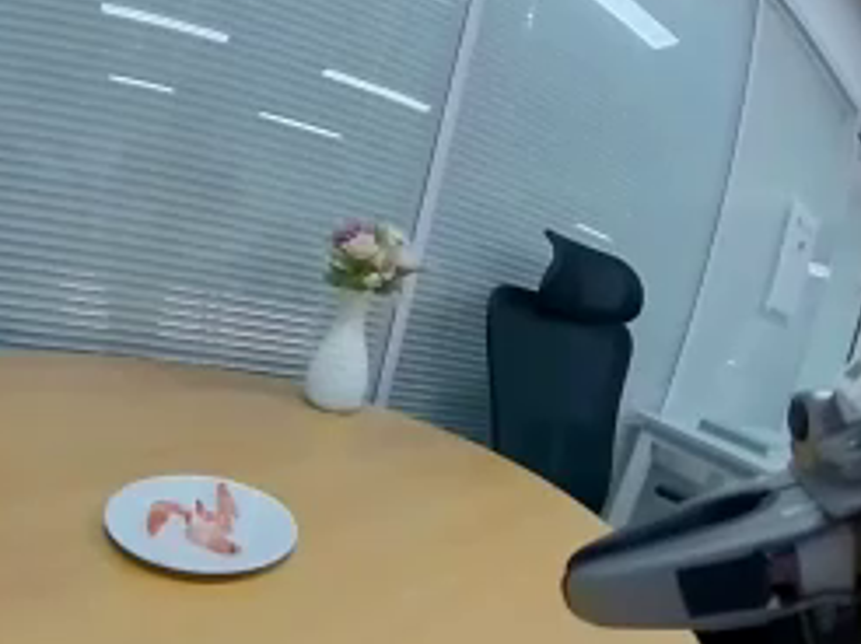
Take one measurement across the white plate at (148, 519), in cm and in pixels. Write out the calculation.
Real span ~ 15.1 cm
Edge pixels: (106, 525), (295, 525)
Apparent span = 295 - 106 = 189 px
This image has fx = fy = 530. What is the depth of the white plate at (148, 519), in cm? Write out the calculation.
Distance from the camera = focal length * real span / apparent span = 530 * 15.1 / 189 = 42.3 cm
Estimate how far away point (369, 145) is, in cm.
99.0
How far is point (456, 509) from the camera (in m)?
0.572
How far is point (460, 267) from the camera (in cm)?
113.4
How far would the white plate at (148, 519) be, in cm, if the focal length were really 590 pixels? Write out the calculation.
Distance from the camera = focal length * real span / apparent span = 590 * 15.1 / 189 = 47.1 cm
